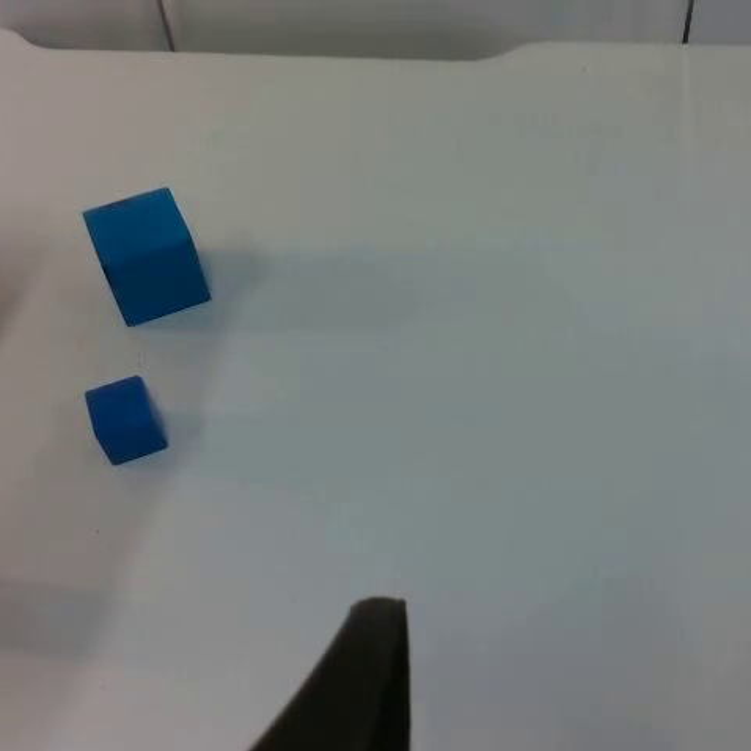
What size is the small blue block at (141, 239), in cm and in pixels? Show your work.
True size ~ 6.6 cm
Endpoints: (128, 198), (166, 313)
Apparent size = sqrt((166 - 128)**2 + (313 - 198)**2) = 121 px
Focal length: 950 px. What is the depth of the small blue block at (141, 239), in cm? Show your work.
Distance from the camera = focal length * true size / apparent size = 950 * 6.6 / 121 = 51.8 cm
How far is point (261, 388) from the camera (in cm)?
51.2
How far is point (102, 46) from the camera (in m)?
0.771
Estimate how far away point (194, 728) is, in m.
0.396
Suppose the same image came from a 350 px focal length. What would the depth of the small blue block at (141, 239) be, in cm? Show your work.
Distance from the camera = focal length * true size / apparent size = 350 * 6.6 / 121 = 19.1 cm
